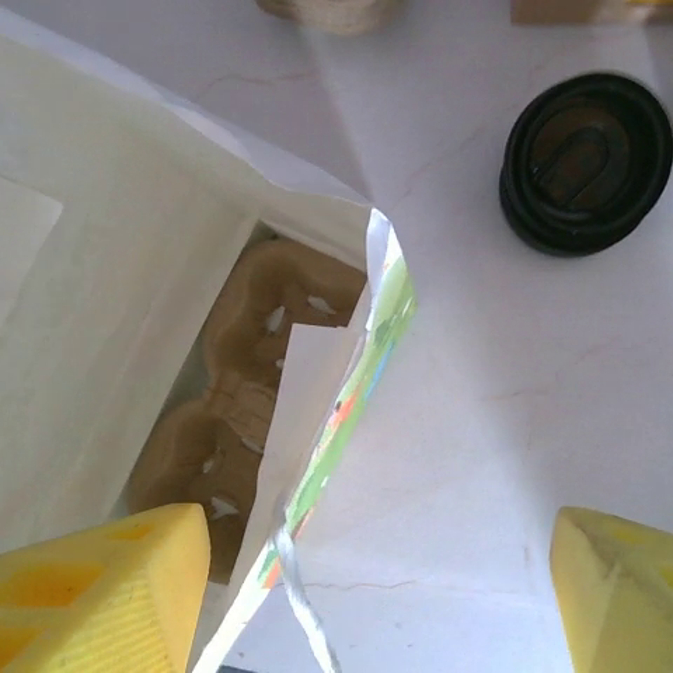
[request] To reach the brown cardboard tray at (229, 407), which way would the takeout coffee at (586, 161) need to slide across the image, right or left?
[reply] left
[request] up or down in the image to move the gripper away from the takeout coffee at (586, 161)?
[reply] down
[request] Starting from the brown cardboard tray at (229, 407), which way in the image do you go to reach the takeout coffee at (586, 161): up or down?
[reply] up
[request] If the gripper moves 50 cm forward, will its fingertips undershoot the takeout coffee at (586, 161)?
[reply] no
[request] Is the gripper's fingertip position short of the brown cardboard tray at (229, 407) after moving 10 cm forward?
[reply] yes
